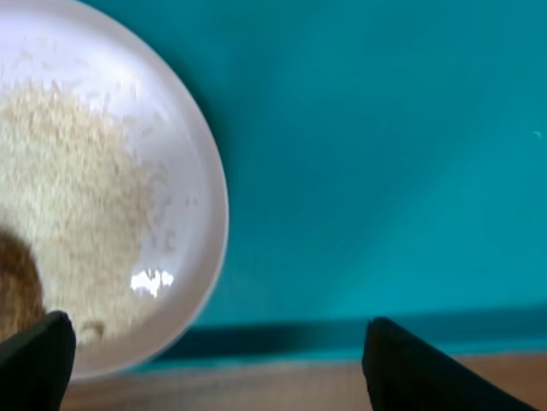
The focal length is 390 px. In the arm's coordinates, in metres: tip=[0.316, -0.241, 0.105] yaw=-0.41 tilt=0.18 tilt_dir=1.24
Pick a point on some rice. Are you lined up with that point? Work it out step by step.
Rice: pixel (48, 177)
Spot straight below the gripper: (221, 217)
Gap right in the image ≈ -0.080 m
Gap up in the image ≈ 0.016 m
Image right, in the arm's axes = (cos(yaw), sin(yaw)) = (cos(-0.41), sin(-0.41)) = (0.917, -0.399)
Image up, in the arm's axes = (-sin(yaw), cos(yaw)) = (0.399, 0.917)
Move = gap right · image right + gap up · image up = -0.080 · (0.917, -0.399) + 0.016 · (0.399, 0.917) = (-0.067, 0.047) m
Target = tip + move = (0.316, -0.241) + (-0.067, 0.047) = (0.249, -0.194) m
Distance to move = √((-0.067)² + 0.047²) = 0.082 m
Lined up (within 0.02 m)? 0.082 ≥ 0.02, so no
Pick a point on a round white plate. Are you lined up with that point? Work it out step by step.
Round white plate: pixel (11, 30)
Spot straight below the gripper: (221, 217)
Gap right in the image ≈ -0.089 m
Gap up in the image ≈ 0.080 m
Image right, in the arm's axes = (cos(yaw), sin(yaw)) = (cos(-0.41), sin(-0.41)) = (0.917, -0.399)
Image up, in the arm's axes = (-sin(yaw), cos(yaw)) = (0.399, 0.917)
Move = gap right · image right + gap up · image up = -0.089 · (0.917, -0.399) + 0.080 · (0.399, 0.917) = (-0.050, 0.109) m
Target = tip + move = (0.316, -0.241) + (-0.050, 0.109) = (0.266, -0.132) m
Distance to move = √((-0.050)² + 0.109²) = 0.120 m
Lined up (within 0.02 m)? 0.120 ≥ 0.02, so no
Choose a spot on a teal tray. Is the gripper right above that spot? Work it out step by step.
Teal tray: pixel (400, 92)
Spot straight below the gripper: (221, 217)
Gap right in the image ≈ 0.081 m
Gap up in the image ≈ 0.057 m
Image right, in the arm's axes = (cos(yaw), sin(yaw)) = (cos(-0.41), sin(-0.41)) = (0.917, -0.399)
Image up, in the arm's axes = (-sin(yaw), cos(yaw)) = (0.399, 0.917)
Move = gap right · image right + gap up · image up = 0.081 · (0.917, -0.399) + 0.057 · (0.399, 0.917) = (0.097, 0.020) m
Target = tip + move = (0.316, -0.241) + (0.097, 0.020) = (0.413, -0.221) m
Distance to move = √(0.097² + 0.020²) = 0.099 m
Lined up (within 0.02 m)? 0.099 ≥ 0.02, so no
